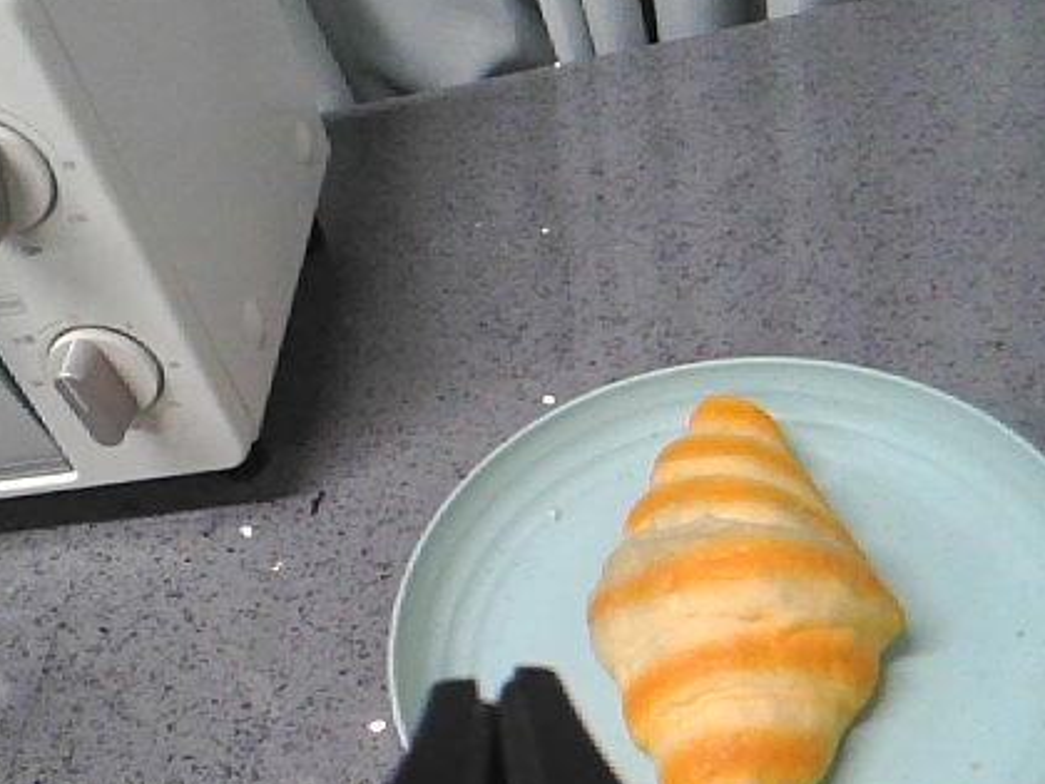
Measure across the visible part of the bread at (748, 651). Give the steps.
True size ≈ 7.6 cm
Opposite edges: (605, 566), (856, 715)
Size in pixels = √((856 − 605)² + (715 − 566)²) = 292 px
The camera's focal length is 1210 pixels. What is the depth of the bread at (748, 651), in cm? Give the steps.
Distance from the camera = focal length × true size ÷ size in pixels = 1210 × 7.6 ÷ 292 = 31.5 cm
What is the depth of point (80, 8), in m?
0.349
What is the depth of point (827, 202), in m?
0.504
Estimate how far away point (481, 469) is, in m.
0.396
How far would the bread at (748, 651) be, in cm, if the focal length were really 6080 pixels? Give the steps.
Distance from the camera = focal length × true size ÷ size in pixels = 6080 × 7.6 ÷ 292 = 158.2 cm
